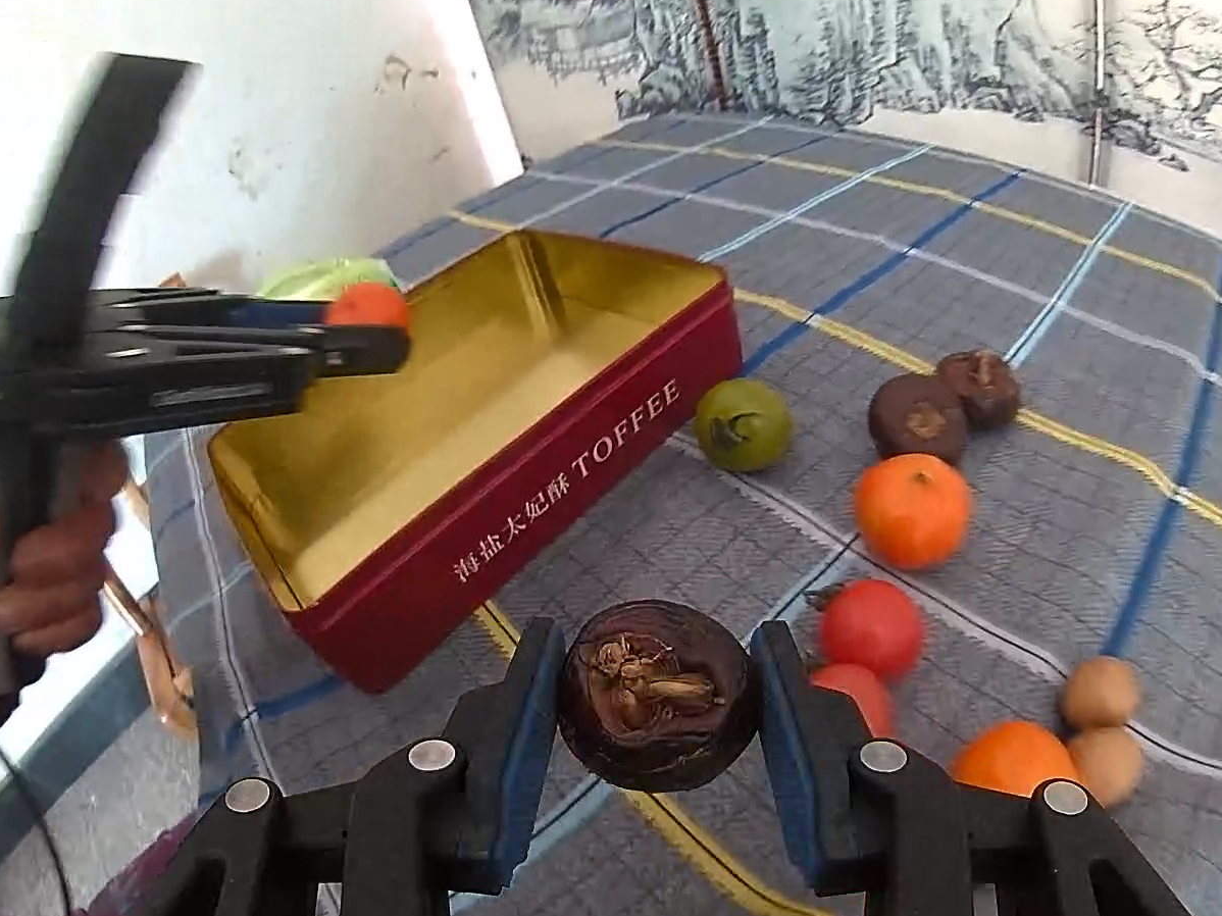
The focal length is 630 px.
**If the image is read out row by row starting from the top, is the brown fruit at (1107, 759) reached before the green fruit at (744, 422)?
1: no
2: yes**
1: no

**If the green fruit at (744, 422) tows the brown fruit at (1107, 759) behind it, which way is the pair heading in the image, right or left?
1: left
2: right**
1: left

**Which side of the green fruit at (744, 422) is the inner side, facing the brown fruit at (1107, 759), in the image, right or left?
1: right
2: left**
1: right

